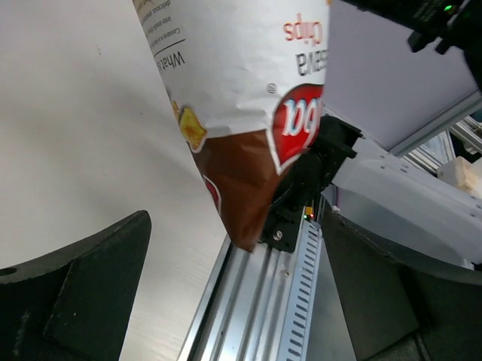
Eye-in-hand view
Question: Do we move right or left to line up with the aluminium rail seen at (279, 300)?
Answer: Right.

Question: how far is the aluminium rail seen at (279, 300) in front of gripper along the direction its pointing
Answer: It's 1.9 in.

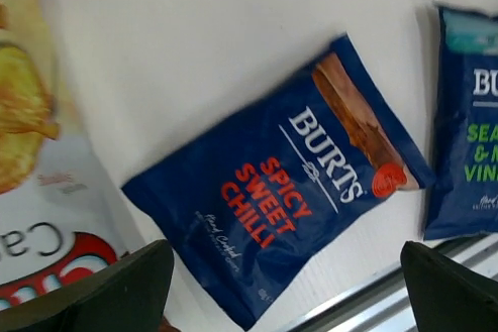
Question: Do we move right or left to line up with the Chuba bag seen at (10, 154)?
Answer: Left.

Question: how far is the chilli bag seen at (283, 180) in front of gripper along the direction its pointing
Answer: It's 4.2 in.

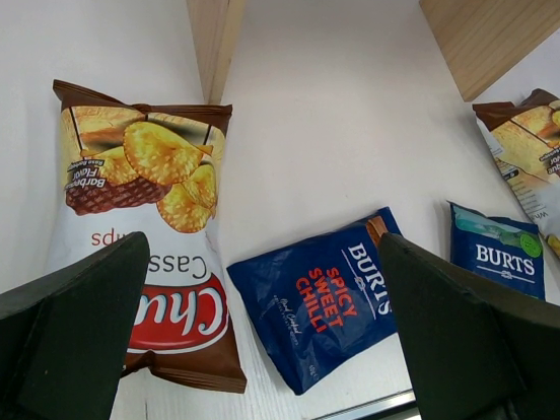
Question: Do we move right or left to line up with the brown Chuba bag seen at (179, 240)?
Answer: Left.

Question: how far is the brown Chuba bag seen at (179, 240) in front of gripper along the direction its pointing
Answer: It's 3.9 in.

